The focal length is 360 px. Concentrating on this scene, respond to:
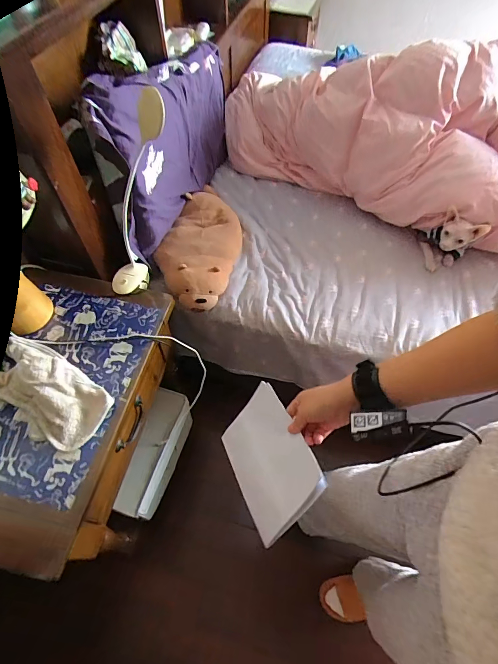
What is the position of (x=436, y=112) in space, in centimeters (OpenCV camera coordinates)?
(55.8, -65.4, 106.2)

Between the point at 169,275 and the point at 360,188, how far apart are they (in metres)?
0.665

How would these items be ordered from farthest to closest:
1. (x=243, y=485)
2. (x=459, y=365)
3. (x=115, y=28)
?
(x=115, y=28), (x=243, y=485), (x=459, y=365)

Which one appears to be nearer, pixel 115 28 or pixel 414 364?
pixel 414 364

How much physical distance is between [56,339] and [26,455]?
248mm

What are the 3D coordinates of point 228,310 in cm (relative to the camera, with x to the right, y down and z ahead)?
(-5.7, -6.0, 98.0)

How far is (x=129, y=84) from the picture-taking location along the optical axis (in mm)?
771

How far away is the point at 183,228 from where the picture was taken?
101.8cm

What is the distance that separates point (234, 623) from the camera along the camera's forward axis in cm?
113.4

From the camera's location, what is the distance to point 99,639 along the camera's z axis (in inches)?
40.98

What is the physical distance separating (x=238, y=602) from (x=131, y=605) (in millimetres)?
339

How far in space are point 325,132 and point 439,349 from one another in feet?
3.064

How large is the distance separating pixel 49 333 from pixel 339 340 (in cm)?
70.7

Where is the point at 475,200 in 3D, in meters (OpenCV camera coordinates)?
(0.622, -0.362, 0.979)

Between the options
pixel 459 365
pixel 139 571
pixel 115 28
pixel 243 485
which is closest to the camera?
pixel 459 365

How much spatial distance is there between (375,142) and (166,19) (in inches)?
34.70

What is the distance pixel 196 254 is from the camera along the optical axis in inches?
37.79

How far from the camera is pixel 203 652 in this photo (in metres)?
1.077

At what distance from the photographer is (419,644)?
1.512ft

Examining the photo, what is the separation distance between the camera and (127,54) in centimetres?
93.4

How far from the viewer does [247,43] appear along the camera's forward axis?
5.474ft

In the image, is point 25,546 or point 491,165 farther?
point 491,165

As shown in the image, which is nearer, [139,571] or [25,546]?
[25,546]
